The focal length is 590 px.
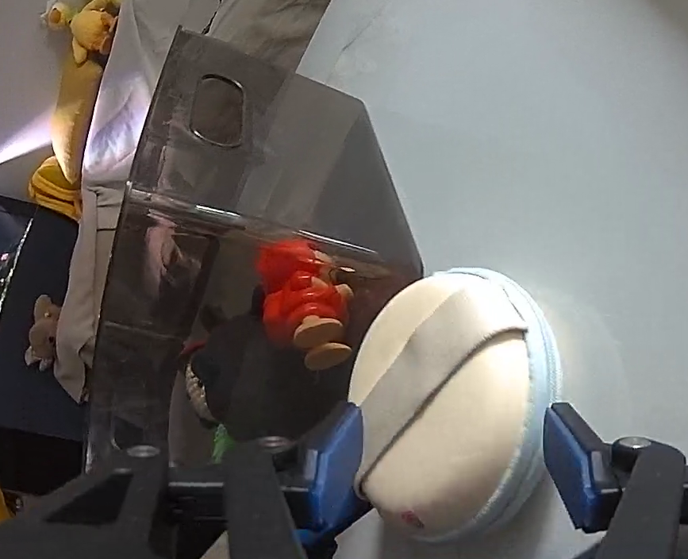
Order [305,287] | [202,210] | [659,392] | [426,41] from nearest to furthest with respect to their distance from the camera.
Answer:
[659,392], [202,210], [305,287], [426,41]

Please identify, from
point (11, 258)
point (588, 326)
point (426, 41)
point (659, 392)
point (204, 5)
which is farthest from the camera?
point (11, 258)

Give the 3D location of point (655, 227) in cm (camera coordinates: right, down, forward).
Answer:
(9.8, -1.7, 17.0)

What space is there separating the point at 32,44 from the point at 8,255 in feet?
2.472

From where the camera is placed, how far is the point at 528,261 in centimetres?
22.5

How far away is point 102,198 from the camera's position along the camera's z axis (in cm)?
186.8

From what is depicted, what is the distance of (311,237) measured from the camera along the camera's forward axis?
0.257 meters

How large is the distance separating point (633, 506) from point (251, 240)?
0.196 m

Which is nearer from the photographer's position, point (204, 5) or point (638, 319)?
point (638, 319)

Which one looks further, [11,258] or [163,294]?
[11,258]

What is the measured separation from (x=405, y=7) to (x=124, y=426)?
0.335 m

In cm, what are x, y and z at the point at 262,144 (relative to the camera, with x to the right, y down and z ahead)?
(-4.3, -6.7, 29.4)

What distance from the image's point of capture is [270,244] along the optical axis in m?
0.249

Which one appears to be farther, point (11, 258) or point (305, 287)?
point (11, 258)

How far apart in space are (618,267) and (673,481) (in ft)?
0.387

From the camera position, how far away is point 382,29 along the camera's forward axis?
42.8cm

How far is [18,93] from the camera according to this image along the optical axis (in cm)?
183.7

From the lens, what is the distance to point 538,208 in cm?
22.6

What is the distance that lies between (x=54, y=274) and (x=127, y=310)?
6.112 ft

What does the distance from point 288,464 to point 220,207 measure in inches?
6.10

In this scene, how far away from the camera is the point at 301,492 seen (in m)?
0.093

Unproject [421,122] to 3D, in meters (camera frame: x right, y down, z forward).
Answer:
(0.043, -0.091, 0.334)

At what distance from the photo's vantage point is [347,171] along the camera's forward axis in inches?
12.84
